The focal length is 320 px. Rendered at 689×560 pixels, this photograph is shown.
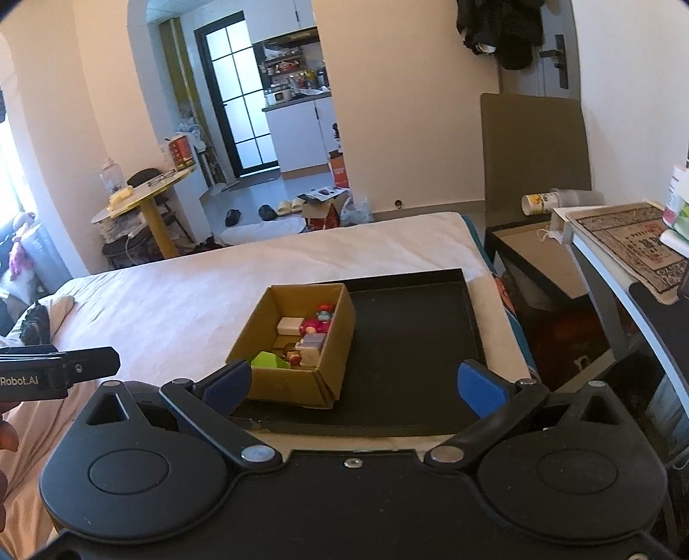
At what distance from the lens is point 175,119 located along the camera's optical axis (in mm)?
2793

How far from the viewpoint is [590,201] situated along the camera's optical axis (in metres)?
0.801

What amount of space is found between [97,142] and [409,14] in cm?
213.1

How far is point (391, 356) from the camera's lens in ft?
1.770

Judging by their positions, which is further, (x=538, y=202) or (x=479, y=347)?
(x=538, y=202)

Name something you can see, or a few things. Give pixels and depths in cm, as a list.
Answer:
- box [302, 384]: 42.9 cm

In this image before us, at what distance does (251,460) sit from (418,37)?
184.6 cm

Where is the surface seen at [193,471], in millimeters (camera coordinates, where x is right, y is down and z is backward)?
(-30, 35, -47)

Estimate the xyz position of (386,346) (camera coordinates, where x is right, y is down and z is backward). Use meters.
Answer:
(0.059, 0.111, -0.561)

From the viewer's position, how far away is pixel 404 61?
1387 mm

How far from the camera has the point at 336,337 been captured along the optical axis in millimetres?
492

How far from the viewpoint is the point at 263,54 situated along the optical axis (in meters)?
2.641

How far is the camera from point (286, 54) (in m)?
2.624

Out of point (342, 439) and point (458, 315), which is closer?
point (342, 439)

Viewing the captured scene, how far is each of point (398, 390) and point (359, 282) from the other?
0.909ft

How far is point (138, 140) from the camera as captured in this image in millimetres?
1598

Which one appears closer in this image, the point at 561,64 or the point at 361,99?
the point at 561,64

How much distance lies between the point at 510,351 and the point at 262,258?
0.714 meters
